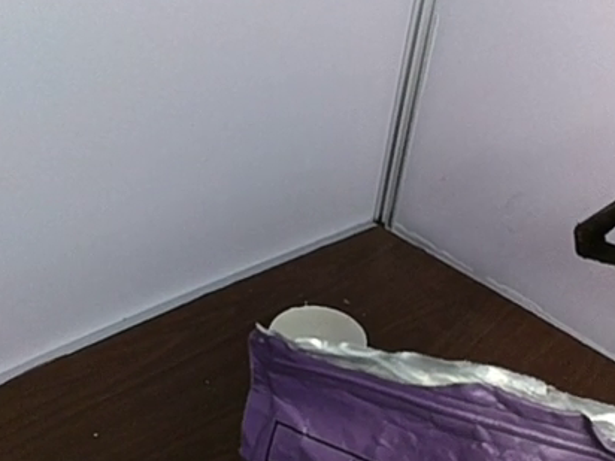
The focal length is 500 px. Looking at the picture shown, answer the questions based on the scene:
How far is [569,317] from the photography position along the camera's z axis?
2.415 feet

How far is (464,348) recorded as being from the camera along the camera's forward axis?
0.637 metres

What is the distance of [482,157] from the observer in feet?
2.600

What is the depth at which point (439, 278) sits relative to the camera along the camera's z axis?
0.789 meters

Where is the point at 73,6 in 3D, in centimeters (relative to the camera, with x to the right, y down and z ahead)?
(-24.5, -23.1, 45.2)

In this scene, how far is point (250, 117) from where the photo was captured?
2.194ft

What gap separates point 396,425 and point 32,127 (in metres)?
0.482

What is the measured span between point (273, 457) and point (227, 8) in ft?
1.762

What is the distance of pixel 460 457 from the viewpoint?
0.517ft

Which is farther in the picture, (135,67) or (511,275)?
(511,275)

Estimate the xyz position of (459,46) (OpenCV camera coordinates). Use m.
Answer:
(0.240, -0.309, 0.769)

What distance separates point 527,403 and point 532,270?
692 millimetres

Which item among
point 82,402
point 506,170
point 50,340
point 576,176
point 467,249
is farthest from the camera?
point 467,249

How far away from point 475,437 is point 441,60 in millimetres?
761

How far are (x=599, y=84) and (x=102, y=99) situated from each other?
64.5 centimetres

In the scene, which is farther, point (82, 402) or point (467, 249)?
point (467, 249)

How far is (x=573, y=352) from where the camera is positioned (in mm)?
640

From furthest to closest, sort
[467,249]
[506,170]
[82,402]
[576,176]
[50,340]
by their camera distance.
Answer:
[467,249] > [506,170] > [576,176] > [50,340] > [82,402]

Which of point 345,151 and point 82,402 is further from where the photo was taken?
point 345,151

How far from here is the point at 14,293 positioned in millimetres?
524

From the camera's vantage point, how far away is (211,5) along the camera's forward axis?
1.824 feet

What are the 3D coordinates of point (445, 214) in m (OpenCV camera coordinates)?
(0.247, -0.031, 0.881)

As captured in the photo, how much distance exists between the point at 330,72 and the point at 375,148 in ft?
0.640
